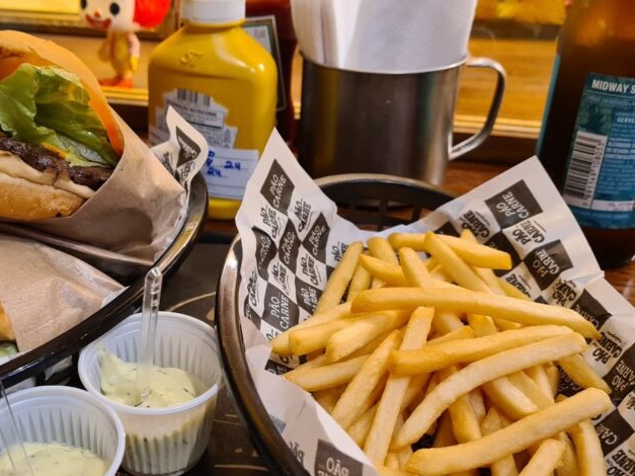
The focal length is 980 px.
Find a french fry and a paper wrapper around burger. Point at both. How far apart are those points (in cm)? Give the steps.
French fry: pixel (471, 306), depth ≈ 40.7 cm
Paper wrapper around burger: pixel (13, 272), depth ≈ 44.3 cm
Gap in the image plane ≈ 19.7 cm
Depth gap = 44.3 − 40.7 = 3.6 cm
Total distance = √(gap in the image plane² + depth gap²) = √(19.7² + 3.6²) = 20.0 cm
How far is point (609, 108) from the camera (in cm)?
49.9
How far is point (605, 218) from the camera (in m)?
0.53
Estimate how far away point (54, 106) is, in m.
0.50
